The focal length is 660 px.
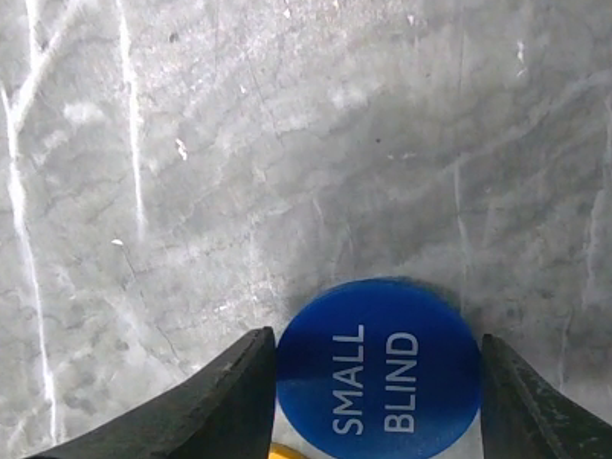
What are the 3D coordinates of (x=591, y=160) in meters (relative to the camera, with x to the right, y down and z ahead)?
(0.060, -0.015, 0.133)

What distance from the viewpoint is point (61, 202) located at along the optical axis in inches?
6.52

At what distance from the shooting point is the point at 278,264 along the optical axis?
0.16 metres

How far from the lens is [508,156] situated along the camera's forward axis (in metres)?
0.14

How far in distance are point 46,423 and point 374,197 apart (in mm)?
114

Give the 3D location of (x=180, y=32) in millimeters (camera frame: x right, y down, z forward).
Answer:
(-25, -41, 145)

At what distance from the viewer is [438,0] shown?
0.13m

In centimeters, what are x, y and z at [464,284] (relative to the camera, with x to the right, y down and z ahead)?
(3.7, 1.3, 14.8)

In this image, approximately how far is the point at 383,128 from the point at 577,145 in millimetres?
41

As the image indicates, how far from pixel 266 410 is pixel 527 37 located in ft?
0.29

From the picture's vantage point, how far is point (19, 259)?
17.4cm

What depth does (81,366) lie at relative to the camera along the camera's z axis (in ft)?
0.59

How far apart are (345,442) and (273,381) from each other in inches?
1.19

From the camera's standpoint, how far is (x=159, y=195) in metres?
0.16

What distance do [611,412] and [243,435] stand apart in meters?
0.09

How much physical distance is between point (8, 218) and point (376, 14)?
0.10 m

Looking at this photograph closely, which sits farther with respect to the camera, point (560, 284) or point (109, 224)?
point (109, 224)

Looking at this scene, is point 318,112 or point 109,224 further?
point 109,224

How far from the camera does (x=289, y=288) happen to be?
15.9cm

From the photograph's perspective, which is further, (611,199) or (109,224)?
(109,224)

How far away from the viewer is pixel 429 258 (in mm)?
148
